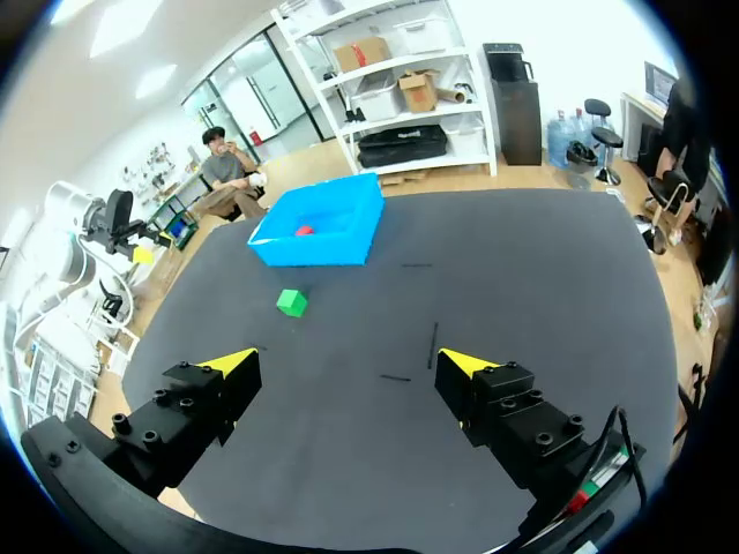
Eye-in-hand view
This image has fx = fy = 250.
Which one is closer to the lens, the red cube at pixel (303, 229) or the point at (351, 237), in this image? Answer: The point at (351, 237)
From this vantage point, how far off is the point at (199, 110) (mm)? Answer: About 2922 mm
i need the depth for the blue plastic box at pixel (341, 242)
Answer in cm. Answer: About 35.1 cm
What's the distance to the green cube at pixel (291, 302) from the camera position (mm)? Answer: About 350 mm
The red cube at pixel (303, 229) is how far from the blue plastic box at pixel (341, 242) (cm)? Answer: About 14.0 cm
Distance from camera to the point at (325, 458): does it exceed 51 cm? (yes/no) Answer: No
